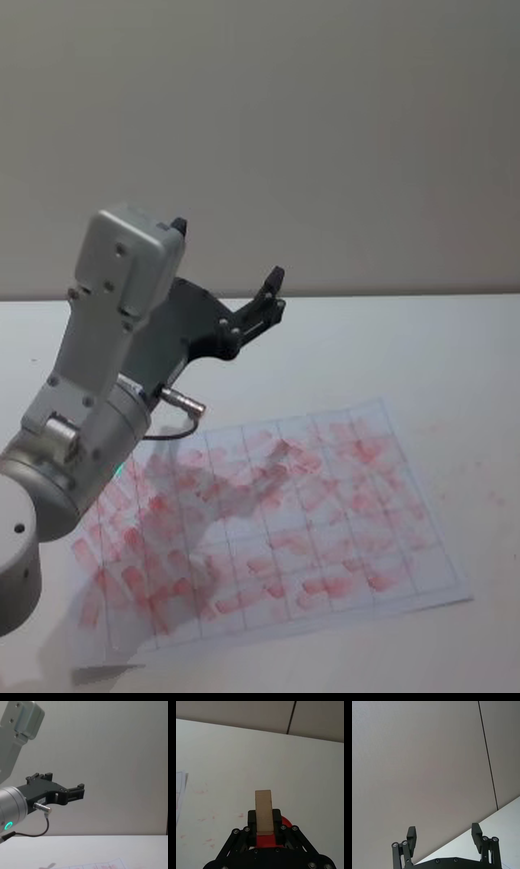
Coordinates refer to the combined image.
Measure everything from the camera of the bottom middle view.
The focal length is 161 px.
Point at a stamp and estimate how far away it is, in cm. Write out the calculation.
Pixel: (263, 811)
Endpoints: (262, 790), (265, 835)
Size in pixels = √((265 − 262)² + (835 − 790)²) = 45 px
Actual size ≈ 4.7 cm
Depth = focal length × actual size ÷ size in pixels = 161 × 4.7 ÷ 45 = 16.8 cm
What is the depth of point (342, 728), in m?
0.337
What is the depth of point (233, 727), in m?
0.348
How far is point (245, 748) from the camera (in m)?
0.321
